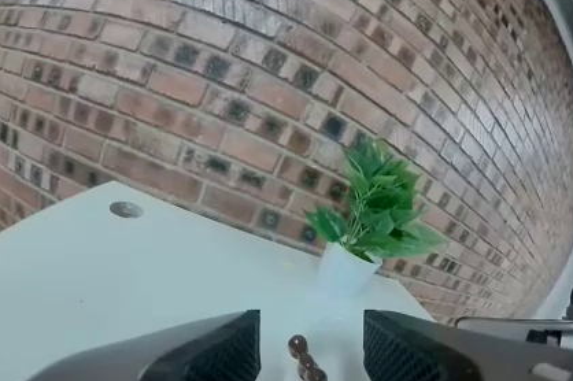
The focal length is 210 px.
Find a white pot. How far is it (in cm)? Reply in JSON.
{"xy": [343, 273], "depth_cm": 33.7}
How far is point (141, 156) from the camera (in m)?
0.34
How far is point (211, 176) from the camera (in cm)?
38.6
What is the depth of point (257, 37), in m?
0.31
